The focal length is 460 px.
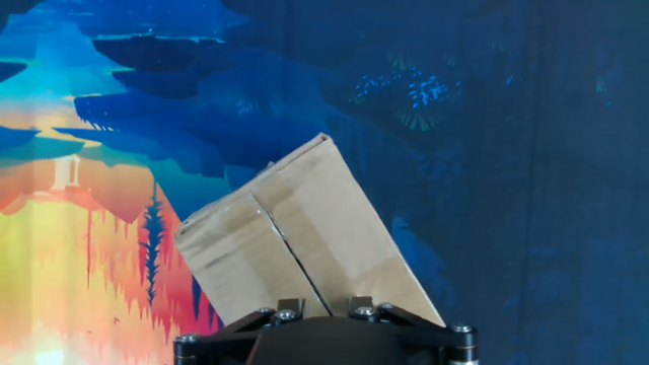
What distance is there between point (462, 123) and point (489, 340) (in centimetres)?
19.5

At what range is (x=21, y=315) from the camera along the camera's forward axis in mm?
420

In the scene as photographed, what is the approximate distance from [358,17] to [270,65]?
0.286 ft

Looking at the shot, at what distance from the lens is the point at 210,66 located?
1.328ft

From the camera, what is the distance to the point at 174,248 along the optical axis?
0.415 metres

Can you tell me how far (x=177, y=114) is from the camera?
40.8 cm

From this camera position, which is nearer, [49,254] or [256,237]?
[256,237]

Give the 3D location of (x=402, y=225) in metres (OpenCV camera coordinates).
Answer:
(0.066, 0.033, 0.409)

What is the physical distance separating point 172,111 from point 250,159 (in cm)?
8.1

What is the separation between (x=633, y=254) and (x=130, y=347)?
459 millimetres

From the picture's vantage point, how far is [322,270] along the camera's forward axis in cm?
23.8

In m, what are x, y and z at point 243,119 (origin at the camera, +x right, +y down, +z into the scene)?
(-0.075, -0.062, 0.407)

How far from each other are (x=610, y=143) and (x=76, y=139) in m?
0.471

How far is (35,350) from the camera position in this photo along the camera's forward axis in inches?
16.60

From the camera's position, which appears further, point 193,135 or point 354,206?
point 193,135

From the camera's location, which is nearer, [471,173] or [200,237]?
[200,237]

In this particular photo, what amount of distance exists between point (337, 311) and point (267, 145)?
206mm

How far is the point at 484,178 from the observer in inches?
15.96

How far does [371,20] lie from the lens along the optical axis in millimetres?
399

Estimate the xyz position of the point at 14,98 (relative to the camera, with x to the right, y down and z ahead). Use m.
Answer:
(-0.281, -0.080, 0.410)

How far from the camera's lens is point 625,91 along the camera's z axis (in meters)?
0.397
